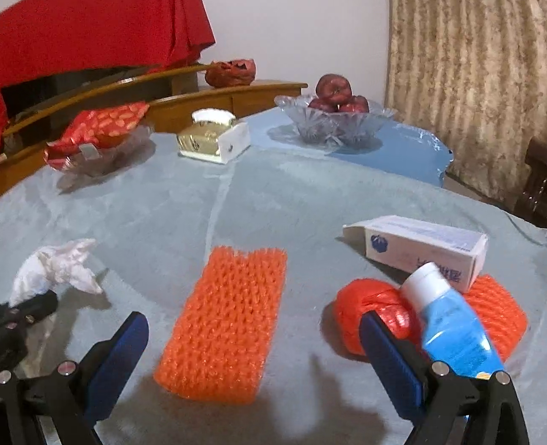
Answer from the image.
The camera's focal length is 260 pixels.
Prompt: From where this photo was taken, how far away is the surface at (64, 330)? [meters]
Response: 0.156

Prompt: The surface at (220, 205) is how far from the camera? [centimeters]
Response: 31.4

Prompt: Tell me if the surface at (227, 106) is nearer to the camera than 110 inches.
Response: yes

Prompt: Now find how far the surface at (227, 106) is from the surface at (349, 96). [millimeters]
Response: 784

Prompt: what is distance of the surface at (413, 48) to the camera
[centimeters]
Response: 157.0

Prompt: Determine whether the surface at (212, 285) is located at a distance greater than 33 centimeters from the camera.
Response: no

